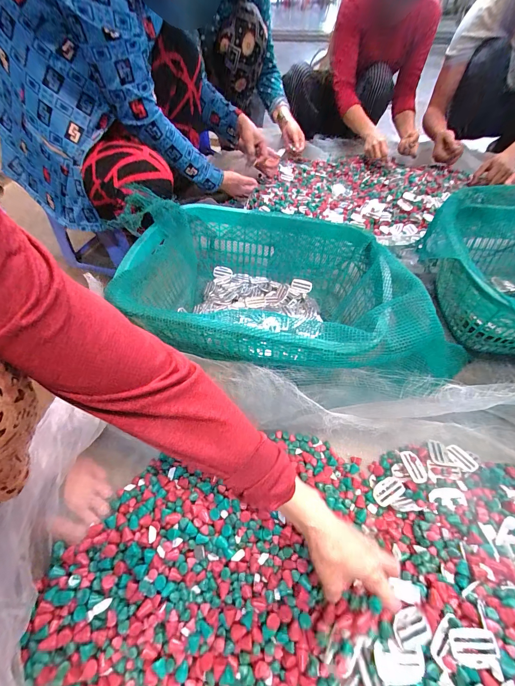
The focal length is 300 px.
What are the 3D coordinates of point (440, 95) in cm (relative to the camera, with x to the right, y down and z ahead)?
(77.9, -105.5, 126.0)

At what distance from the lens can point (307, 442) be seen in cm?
48.3

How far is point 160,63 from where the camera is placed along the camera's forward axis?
70.6 cm

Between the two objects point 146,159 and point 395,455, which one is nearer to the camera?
point 395,455

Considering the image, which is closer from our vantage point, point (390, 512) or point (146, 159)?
point (390, 512)

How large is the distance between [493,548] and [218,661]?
1.122ft

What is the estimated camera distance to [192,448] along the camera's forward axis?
26.6 centimetres

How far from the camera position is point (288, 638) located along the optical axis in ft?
1.05

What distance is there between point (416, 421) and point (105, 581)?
0.48 metres

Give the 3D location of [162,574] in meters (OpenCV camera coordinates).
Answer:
(-0.118, 0.287, 0.366)

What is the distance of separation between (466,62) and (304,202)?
3.121 ft

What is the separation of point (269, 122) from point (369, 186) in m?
0.53

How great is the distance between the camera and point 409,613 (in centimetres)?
31.1

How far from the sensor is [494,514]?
38.4 centimetres

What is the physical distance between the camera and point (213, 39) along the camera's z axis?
1006 millimetres

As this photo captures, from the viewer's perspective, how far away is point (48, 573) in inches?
14.02

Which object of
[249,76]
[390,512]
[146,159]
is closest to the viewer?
[390,512]

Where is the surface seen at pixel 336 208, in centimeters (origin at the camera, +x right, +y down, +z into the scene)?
(26.8, -45.5, 99.8)

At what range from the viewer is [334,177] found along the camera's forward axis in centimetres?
113.9

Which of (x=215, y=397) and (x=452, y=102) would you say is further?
(x=452, y=102)

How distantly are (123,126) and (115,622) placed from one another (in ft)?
2.79

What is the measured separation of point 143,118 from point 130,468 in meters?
0.69

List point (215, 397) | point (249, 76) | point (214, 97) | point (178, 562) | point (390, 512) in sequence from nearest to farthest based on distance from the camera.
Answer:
point (215, 397) < point (178, 562) < point (390, 512) < point (214, 97) < point (249, 76)
